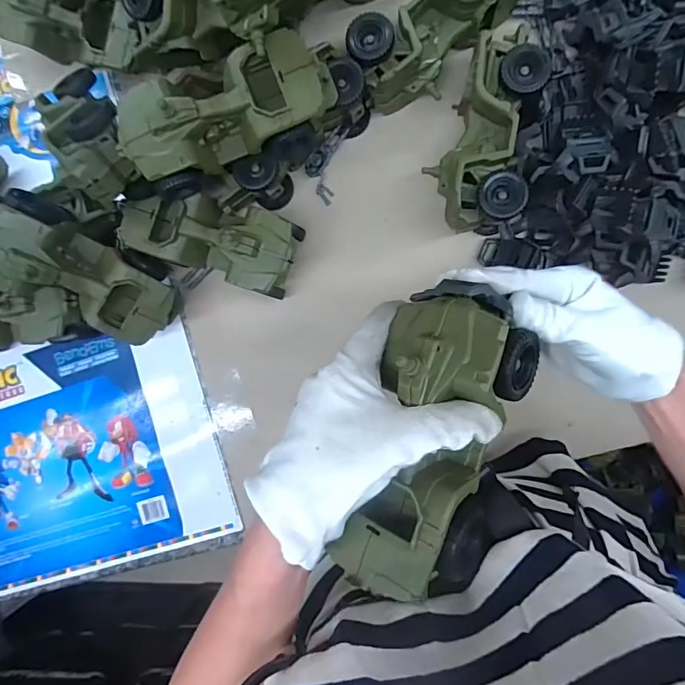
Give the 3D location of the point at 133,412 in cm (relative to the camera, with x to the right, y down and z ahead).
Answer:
(-24.3, 8.1, 55.9)

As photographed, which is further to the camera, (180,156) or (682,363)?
(180,156)

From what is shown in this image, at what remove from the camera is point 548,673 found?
0.203m

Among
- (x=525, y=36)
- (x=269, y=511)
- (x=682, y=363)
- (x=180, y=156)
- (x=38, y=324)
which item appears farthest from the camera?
(x=38, y=324)

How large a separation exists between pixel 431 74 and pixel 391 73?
0.045 m

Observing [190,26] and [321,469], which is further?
[190,26]

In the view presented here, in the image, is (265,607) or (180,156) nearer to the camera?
(265,607)

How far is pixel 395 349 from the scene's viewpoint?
0.305m

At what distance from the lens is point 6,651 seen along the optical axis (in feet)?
3.364

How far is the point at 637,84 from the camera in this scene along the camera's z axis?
1.480ft

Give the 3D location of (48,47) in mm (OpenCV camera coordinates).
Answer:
(-324, -326, 531)

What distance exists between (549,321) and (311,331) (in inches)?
11.93

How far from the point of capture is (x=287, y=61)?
1.315ft

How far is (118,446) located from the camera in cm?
56.3

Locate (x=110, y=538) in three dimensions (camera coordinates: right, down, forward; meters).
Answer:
(-0.273, 0.230, 0.566)

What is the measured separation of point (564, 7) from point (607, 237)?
0.760ft

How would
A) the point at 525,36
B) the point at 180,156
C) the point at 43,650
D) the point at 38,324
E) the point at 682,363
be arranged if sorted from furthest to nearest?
the point at 43,650 > the point at 38,324 > the point at 525,36 > the point at 180,156 > the point at 682,363

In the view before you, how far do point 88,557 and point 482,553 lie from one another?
0.492m

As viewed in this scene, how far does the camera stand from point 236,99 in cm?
41.1

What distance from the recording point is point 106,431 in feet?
1.851

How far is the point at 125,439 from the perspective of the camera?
1.847ft

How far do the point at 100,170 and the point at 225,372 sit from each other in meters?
0.238

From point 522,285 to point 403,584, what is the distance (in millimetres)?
191
